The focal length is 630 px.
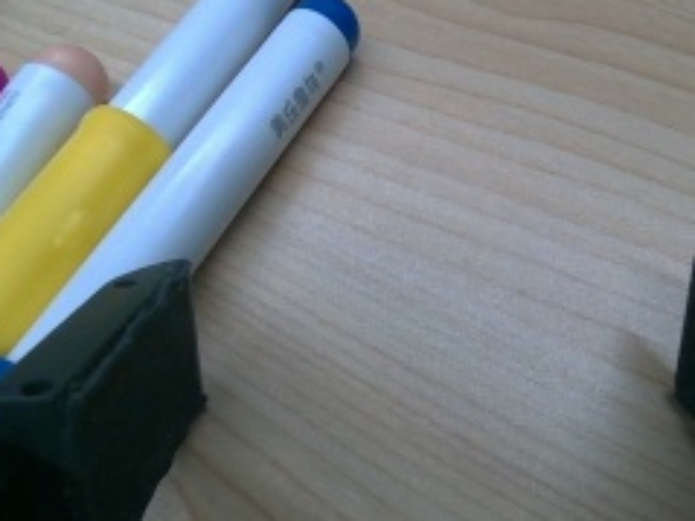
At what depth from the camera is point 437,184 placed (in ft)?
0.395

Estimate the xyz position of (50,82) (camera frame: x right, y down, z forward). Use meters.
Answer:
(-0.055, -0.033, 0.120)

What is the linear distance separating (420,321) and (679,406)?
4.4cm

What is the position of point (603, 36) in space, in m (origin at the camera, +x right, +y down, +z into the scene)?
(0.057, -0.050, 0.137)

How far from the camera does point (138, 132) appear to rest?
0.110 m

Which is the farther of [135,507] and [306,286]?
[306,286]

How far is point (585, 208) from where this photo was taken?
116 millimetres

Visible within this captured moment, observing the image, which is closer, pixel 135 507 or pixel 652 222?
pixel 135 507

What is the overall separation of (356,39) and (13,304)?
80 mm

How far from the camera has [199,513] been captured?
9.5 cm

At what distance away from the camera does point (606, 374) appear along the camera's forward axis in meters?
0.101

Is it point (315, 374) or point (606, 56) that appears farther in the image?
point (606, 56)

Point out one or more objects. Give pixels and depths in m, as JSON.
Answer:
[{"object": "blue-capped marker", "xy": [251, 146], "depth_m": 0.111}]

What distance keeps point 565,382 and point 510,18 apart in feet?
0.278

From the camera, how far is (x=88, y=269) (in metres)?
0.101

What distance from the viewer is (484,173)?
121 millimetres

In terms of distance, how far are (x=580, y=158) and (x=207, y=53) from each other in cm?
7.5

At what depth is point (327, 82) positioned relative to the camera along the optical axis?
125mm
